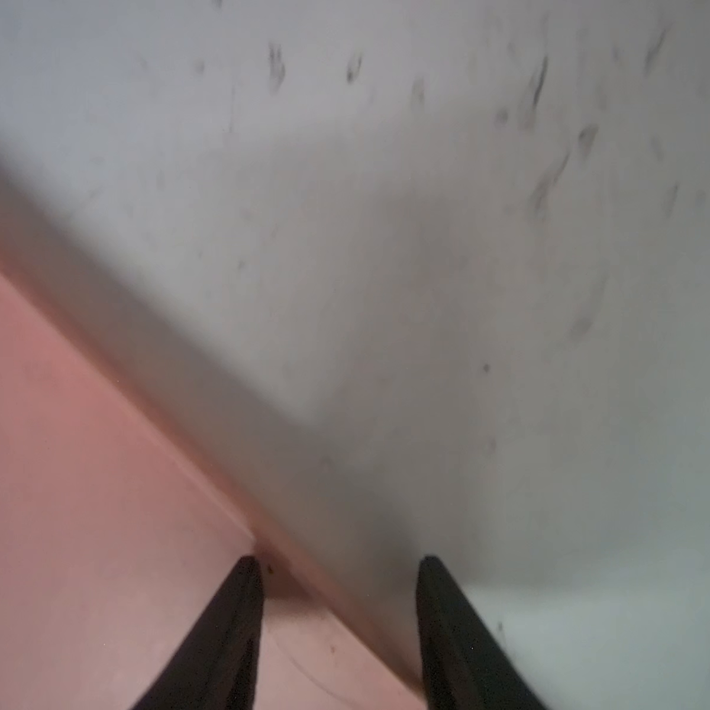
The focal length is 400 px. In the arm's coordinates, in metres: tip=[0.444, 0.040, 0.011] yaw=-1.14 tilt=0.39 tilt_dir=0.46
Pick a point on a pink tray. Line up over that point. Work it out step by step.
Pink tray: at (6, 543)
Going straight down, the gripper lands at: (338, 578)
Gap right in the image ≈ -0.079 m
Gap up in the image ≈ 0.008 m
Image right, in the arm's axes = (cos(yaw), sin(yaw)) = (cos(-1.14), sin(-1.14)) = (0.418, -0.909)
Image up, in the arm's axes = (-sin(yaw), cos(yaw)) = (0.909, 0.418)
Move = gap right * image right + gap up * image up = -0.079 * (0.418, -0.909) + 0.008 * (0.909, 0.418) = (-0.026, 0.075) m
Target = tip + move = (0.444, 0.040) + (-0.026, 0.075) = (0.418, 0.115) m
Length of the move = sqrt((-0.026)^2 + 0.075^2) = 0.079 m
Lined up to begin with (within 0.02 m)? 0.079 >= 0.02, so no
